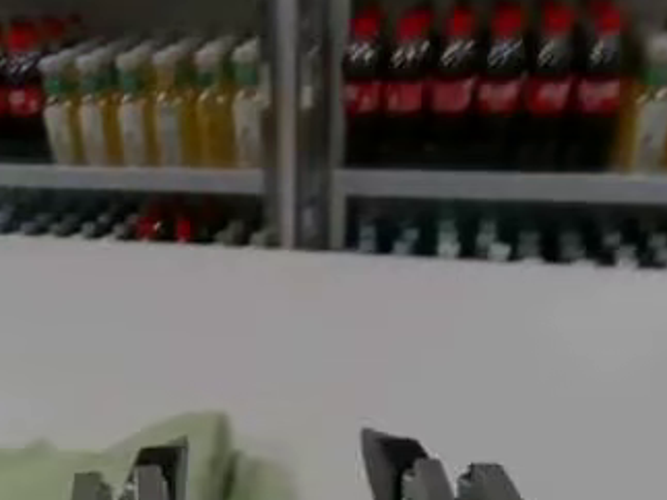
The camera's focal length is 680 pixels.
Operator: Seen from the camera, which is farther off, the spot at pixel [624, 73] or the spot at pixel [341, 344]?
Robot: The spot at pixel [624, 73].
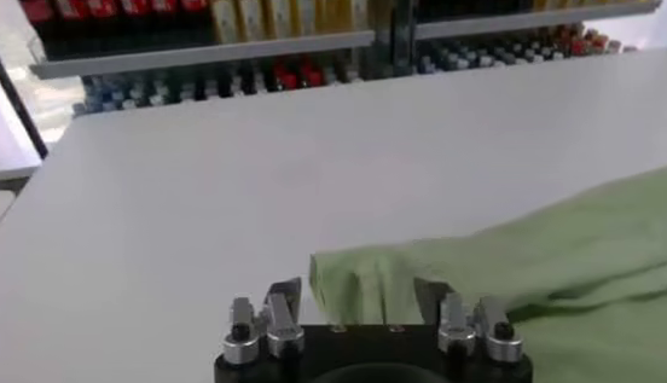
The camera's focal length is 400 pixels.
Operator: Seen from the camera, which is farther off, the spot at pixel [174, 208] or the spot at pixel [152, 119]?
Robot: The spot at pixel [152, 119].
